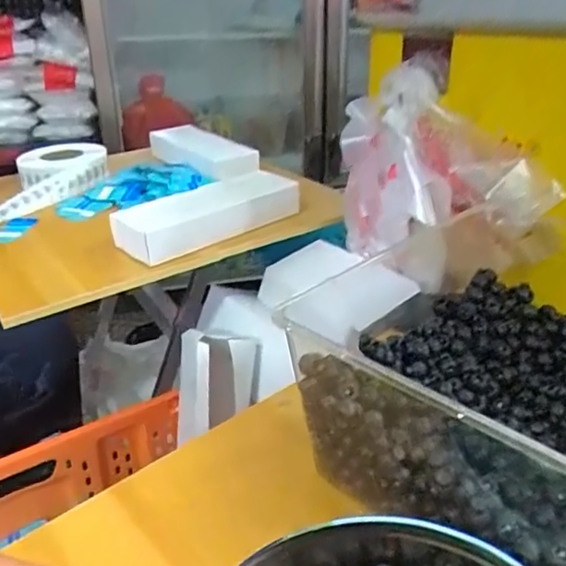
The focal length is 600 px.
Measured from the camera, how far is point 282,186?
3.029 ft

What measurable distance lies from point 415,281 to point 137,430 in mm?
488

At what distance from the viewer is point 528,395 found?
1.656ft

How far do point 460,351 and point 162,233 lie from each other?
18.03 inches

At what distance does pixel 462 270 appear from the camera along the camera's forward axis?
0.697 m

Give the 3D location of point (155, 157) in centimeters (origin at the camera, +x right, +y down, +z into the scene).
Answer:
(-26.2, -25.7, 121.8)

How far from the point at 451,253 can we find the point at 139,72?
1292mm

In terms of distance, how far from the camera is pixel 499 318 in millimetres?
547

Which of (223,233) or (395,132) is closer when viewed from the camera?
(395,132)

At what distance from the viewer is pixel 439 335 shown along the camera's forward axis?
521 millimetres

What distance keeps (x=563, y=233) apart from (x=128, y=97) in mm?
1505

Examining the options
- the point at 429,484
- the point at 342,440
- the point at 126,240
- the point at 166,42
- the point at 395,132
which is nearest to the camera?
the point at 429,484

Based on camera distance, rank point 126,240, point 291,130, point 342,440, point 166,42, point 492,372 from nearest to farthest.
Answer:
point 342,440, point 492,372, point 126,240, point 166,42, point 291,130

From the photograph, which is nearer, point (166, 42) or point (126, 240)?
point (126, 240)

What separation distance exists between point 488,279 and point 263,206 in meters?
0.400

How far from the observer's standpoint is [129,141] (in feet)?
6.169

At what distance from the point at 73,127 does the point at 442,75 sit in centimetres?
127.3

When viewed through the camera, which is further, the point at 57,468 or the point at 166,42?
the point at 166,42

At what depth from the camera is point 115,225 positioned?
838mm

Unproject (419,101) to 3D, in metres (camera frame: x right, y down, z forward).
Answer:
(0.142, -0.189, 0.630)

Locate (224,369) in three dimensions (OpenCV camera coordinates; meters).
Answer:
(-0.081, 0.120, 0.823)

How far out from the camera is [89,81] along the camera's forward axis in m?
1.604

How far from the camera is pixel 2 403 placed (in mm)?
898
